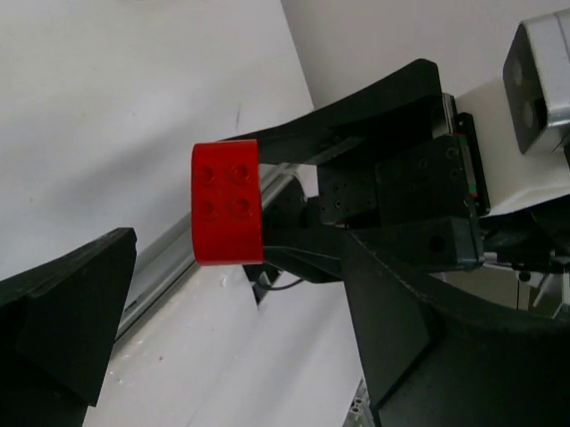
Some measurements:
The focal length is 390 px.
**How far does the hand have to reach forward to get level with the red lego @ (226, 181), in centimeters? Roughly is fine. Digits only.**
4

**Is the closest approach of the TCP's axis to the red lego @ (226, 181) within 3 cm?**
yep

